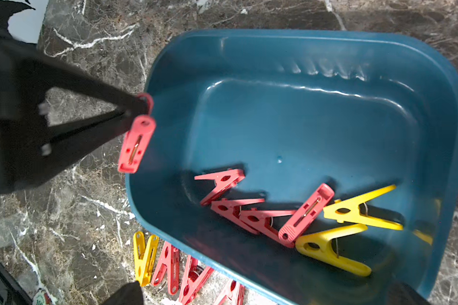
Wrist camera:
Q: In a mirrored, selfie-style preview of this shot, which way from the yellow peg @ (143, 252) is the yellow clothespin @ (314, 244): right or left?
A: left
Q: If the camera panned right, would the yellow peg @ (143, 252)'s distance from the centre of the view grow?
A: yes
